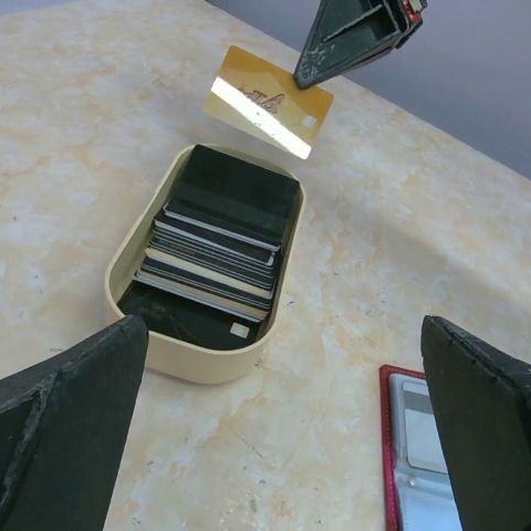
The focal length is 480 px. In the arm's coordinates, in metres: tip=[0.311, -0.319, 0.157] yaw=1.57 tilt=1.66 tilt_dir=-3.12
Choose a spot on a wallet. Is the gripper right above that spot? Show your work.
Wallet: at (420, 509)
Going straight down, the gripper lands at: (216, 492)
Gap right in the image ≈ 0.114 m
Gap up in the image ≈ 0.001 m
Image right, in the arm's axes = (cos(yaw), sin(yaw)) = (cos(1.57), sin(1.57)) = (0.001, 1.000)
Image up, in the arm's axes = (-sin(yaw), cos(yaw)) = (-1.000, 0.001)
Move = gap right * image right + gap up * image up = 0.114 * (0.001, 1.000) + 0.001 * (-1.000, 0.001) = (-0.001, 0.114) m
Target = tip + move = (0.311, -0.319) + (-0.001, 0.114) = (0.310, -0.205) m
Length of the move = sqrt((-0.001)^2 + 0.114^2) = 0.114 m
Lined up (within 0.02 m)? 0.114 >= 0.02, so no
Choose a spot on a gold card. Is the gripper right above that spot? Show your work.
Gold card: at (258, 102)
Going straight down, the gripper lands at: (216, 492)
Gap right in the image ≈ -0.007 m, after correcting for the viewing angle (in raw pixels, the point is right of the landing spot)
Gap up in the image ≈ 0.243 m
Image right, in the arm's axes = (cos(yaw), sin(yaw)) = (cos(1.57), sin(1.57)) = (0.001, 1.000)
Image up, in the arm's axes = (-sin(yaw), cos(yaw)) = (-1.000, 0.001)
Move = gap right * image right + gap up * image up = -0.007 * (0.001, 1.000) + 0.243 * (-1.000, 0.001) = (-0.243, -0.007) m
Target = tip + move = (0.311, -0.319) + (-0.243, -0.007) = (0.068, -0.326) m
Length of the move = sqrt((-0.243)^2 + (-0.007)^2) = 0.243 m
Lined up (within 0.02 m)? 0.243 >= 0.02, so no
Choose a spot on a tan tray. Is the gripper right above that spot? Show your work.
Tan tray: at (202, 365)
Going straight down, the gripper lands at: (216, 492)
Gap right in the image ≈ -0.017 m
Gap up in the image ≈ 0.055 m
Image right, in the arm's axes = (cos(yaw), sin(yaw)) = (cos(1.57), sin(1.57)) = (0.001, 1.000)
Image up, in the arm's axes = (-sin(yaw), cos(yaw)) = (-1.000, 0.001)
Move = gap right * image right + gap up * image up = -0.017 * (0.001, 1.000) + 0.055 * (-1.000, 0.001) = (-0.055, -0.017) m
Target = tip + move = (0.311, -0.319) + (-0.055, -0.017) = (0.256, -0.336) m
Length of the move = sqrt((-0.055)^2 + (-0.017)^2) = 0.058 m
Lined up (within 0.02 m)? 0.058 >= 0.02, so no
